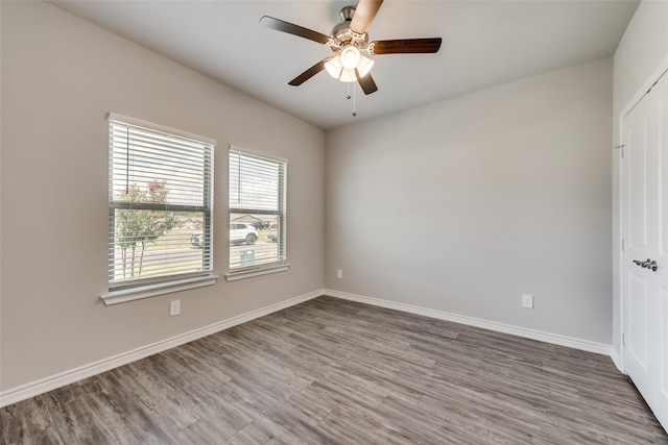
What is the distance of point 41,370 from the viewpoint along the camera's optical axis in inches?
71.9

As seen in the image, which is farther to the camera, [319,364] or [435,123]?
[435,123]

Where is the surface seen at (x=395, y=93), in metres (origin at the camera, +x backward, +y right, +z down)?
(-3.06, 0.70, -1.48)

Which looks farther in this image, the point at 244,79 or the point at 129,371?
the point at 244,79

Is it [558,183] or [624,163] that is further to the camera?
[558,183]

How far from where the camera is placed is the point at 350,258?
407 cm

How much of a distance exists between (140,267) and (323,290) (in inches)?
103

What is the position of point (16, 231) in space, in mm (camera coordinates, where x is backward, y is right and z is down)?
(-1737, -2056, 61)

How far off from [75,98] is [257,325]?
2552 millimetres

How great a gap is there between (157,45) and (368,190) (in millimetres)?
2775

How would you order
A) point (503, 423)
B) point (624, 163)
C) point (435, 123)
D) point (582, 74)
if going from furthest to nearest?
1. point (435, 123)
2. point (582, 74)
3. point (624, 163)
4. point (503, 423)

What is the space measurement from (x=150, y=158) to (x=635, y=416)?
155 inches

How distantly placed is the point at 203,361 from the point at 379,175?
2955 millimetres

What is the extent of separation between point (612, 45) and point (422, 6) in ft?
5.66

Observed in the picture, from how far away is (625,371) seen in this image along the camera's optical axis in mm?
2049

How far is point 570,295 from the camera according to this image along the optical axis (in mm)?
2539

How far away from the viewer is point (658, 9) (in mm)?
1564

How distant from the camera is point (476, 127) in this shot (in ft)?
9.92

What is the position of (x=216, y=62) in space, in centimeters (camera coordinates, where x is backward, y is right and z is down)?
(-251, -110, -150)

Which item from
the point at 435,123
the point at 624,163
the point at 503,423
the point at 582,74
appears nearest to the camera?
the point at 503,423

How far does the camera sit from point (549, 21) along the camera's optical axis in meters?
1.97

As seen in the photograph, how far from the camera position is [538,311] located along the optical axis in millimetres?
2689

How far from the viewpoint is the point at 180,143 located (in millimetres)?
2572
